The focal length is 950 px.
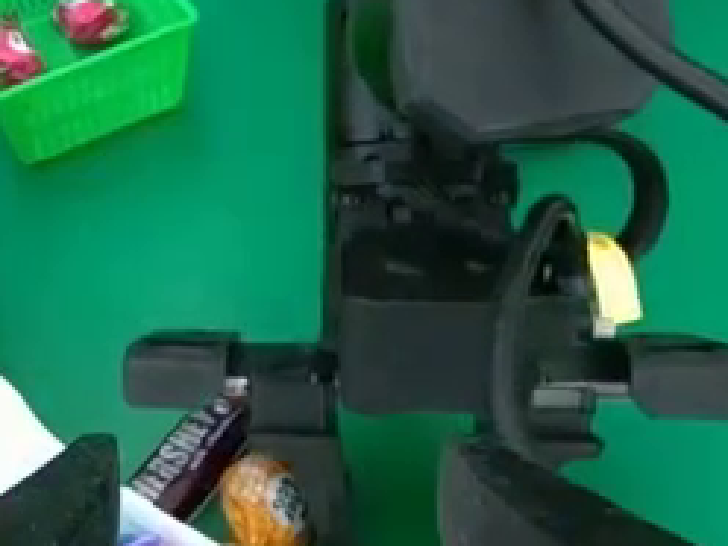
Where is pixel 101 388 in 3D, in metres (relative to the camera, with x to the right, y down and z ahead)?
(-0.107, 0.047, 0.375)

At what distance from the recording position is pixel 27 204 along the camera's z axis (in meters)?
0.444

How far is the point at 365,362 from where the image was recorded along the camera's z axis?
25.0 centimetres

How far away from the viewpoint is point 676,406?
0.291 meters

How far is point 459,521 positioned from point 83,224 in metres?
0.367

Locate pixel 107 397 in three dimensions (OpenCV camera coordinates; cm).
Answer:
(-10.4, 5.0, 37.2)

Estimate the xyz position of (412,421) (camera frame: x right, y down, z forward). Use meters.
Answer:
(0.017, 0.057, 0.373)

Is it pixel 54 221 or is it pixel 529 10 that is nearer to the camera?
pixel 529 10

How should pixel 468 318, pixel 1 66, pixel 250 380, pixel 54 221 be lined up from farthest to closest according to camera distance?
1. pixel 1 66
2. pixel 54 221
3. pixel 250 380
4. pixel 468 318

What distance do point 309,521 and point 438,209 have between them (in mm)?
114

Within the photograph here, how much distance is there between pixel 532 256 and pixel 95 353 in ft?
0.679

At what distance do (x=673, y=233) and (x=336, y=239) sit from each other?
209mm

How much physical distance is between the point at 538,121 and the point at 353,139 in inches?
3.35

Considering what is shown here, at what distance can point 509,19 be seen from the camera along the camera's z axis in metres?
0.220

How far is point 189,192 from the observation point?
451 millimetres

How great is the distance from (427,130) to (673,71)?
0.166 feet

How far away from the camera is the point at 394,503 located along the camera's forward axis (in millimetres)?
350

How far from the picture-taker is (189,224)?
17.22 inches

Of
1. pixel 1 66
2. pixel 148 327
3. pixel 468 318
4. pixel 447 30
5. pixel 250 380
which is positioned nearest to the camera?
pixel 447 30

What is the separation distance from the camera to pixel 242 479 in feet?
1.049

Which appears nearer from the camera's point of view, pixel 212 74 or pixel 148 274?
pixel 148 274

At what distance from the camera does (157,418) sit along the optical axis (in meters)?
0.367

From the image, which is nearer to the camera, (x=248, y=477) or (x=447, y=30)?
(x=447, y=30)
